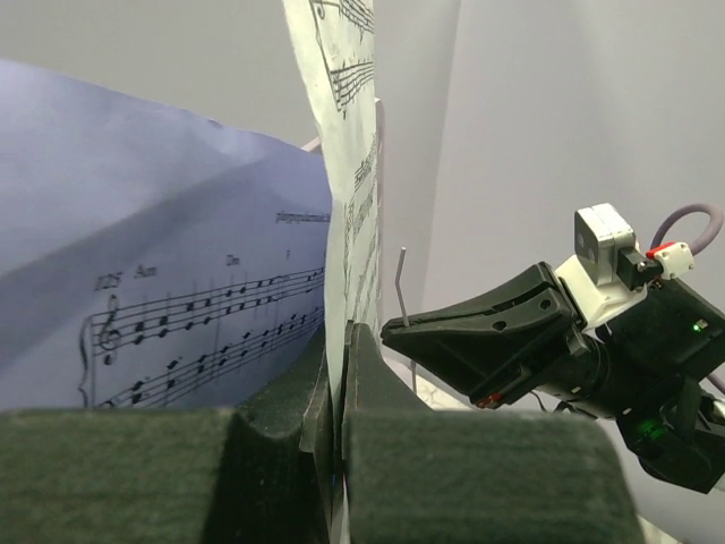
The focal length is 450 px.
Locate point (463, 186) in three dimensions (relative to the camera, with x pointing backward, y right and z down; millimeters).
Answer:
(-960, 211, -197)

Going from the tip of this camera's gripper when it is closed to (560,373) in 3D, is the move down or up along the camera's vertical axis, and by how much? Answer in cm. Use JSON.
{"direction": "down", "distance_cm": 4.7}

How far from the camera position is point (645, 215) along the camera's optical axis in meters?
0.71

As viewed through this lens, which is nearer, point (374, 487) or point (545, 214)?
point (374, 487)

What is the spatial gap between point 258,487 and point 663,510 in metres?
1.04

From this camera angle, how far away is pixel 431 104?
902 mm

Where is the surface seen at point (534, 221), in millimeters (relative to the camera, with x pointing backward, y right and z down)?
(-862, 327, -109)

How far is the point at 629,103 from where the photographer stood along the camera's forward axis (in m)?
0.69

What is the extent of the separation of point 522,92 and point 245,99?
19.42 inches

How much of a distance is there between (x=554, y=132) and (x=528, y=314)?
0.61 m

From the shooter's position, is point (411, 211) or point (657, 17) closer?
point (657, 17)

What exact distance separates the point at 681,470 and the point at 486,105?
28.30 inches

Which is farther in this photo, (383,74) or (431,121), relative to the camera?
(431,121)

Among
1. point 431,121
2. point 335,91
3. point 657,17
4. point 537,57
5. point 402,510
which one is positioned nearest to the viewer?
point 402,510

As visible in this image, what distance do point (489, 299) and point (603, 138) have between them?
568mm

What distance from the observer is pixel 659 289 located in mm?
308

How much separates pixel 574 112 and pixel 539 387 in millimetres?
606

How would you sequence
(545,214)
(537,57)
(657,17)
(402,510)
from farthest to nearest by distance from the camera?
(545,214), (537,57), (657,17), (402,510)

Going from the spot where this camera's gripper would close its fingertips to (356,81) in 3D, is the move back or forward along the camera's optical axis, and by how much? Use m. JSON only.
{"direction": "back", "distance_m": 0.032}

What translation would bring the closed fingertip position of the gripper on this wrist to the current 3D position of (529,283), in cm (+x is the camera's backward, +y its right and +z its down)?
(-16.1, 12.1, -1.4)

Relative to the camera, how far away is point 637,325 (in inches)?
12.50

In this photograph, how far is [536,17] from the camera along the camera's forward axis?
75.5cm

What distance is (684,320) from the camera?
0.31 metres

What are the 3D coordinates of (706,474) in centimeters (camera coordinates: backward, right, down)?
(-32.6, 25.3, 14.6)

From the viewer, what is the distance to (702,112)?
0.62m

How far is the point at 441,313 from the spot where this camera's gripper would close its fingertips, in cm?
18.3

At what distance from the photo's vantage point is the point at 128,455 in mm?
31
